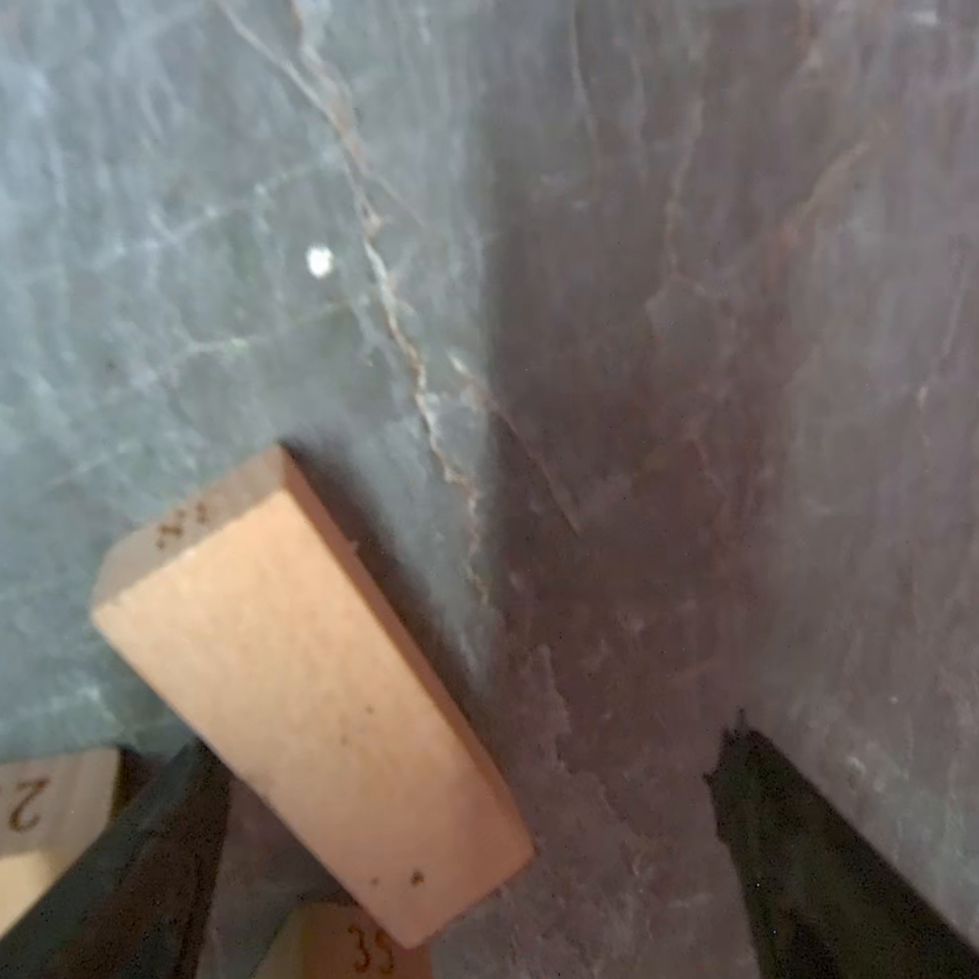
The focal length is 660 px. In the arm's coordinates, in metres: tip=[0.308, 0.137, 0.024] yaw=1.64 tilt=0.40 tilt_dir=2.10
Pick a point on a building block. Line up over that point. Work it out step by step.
Building block: pixel (336, 959)
Where the gripper would land: (467, 770)
Error right in the image ≈ -0.020 m
Error up in the image ≈ -0.036 m
Image right, in the arm's axes = (cos(yaw), sin(yaw)) = (cos(1.64), sin(1.64)) = (-0.069, 0.998)
Image up, in the arm's axes = (-sin(yaw), cos(yaw)) = (-0.998, -0.069)
Move = error right × image right + error up × image up = -0.020 × (-0.069, 0.998) + (-0.036) × (-0.998, -0.069) = (0.037, -0.017) m
Target = tip + move = (0.308, 0.137) + (0.037, -0.017) = (0.345, 0.120) m
Length of the move = √(0.037² + (-0.017)²) = 0.041 m
Lined up before moving (within 0.02 m)? 0.041 ≥ 0.02, so no
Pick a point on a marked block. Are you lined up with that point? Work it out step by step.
Marked block: pixel (238, 603)
Where the gripper would land: (467, 770)
Error right in the image ≈ -0.029 m
Error up in the image ≈ 0.033 m
Image right, in the arm's axes = (cos(yaw), sin(yaw)) = (cos(1.64), sin(1.64)) = (-0.069, 0.998)
Image up, in the arm's axes = (-sin(yaw), cos(yaw)) = (-0.998, -0.069)
Move = error right × image right + error up × image up = -0.029 × (-0.069, 0.998) + 0.033 × (-0.998, -0.069) = (-0.031, -0.031) m
Target = tip + move = (0.308, 0.137) + (-0.031, -0.031) = (0.277, 0.106) m
Length of the move = √((-0.031)² + (-0.031)²) = 0.044 m
Lined up (within 0.02 m)? 0.044 ≥ 0.02, so no
